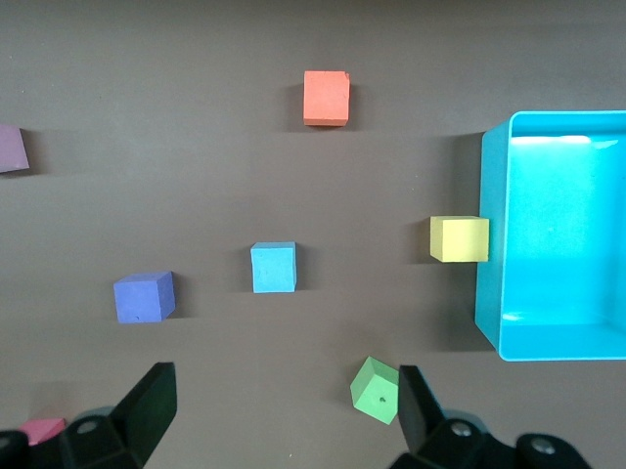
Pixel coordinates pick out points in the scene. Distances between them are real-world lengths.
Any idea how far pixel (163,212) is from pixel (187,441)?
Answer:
38cm
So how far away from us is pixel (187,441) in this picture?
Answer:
62cm
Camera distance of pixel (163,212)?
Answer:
57cm
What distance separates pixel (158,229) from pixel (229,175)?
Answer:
14cm
